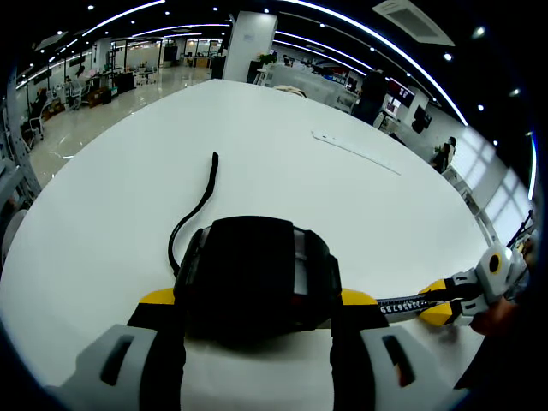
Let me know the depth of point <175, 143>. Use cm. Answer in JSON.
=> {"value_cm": 24.2}
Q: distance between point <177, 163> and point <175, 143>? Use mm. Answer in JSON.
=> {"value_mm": 57}
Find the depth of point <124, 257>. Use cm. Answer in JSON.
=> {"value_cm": 11.6}
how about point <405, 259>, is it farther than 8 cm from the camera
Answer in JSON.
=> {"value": true}
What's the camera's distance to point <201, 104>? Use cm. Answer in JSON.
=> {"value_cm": 38.8}
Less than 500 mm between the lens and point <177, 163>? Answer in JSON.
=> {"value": true}
